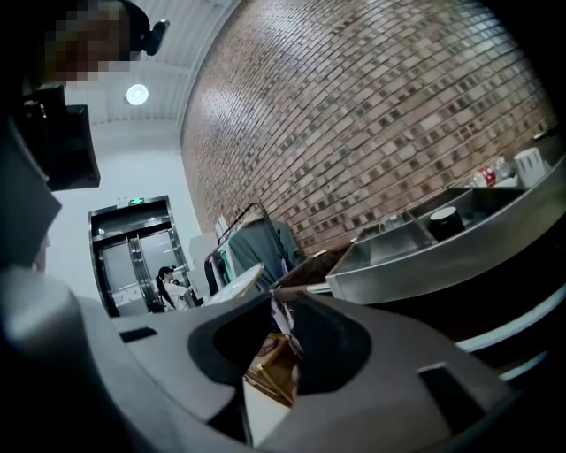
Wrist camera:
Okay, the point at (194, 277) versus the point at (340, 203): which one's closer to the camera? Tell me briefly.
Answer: It looks like the point at (340, 203) is nearer.
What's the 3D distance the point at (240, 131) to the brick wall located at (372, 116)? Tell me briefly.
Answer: They're about 3.8 ft apart.
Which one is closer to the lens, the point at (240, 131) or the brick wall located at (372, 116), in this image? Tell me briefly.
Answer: The brick wall located at (372, 116) is the nearer one.
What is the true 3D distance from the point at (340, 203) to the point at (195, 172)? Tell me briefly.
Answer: Roughly 9.3 ft in a straight line.
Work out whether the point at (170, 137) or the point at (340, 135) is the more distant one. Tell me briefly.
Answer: The point at (170, 137), I'd say.
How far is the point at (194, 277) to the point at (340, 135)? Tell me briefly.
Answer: My estimate is 7.3 ft.
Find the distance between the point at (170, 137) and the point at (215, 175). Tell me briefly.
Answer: Just about 11.7 ft.
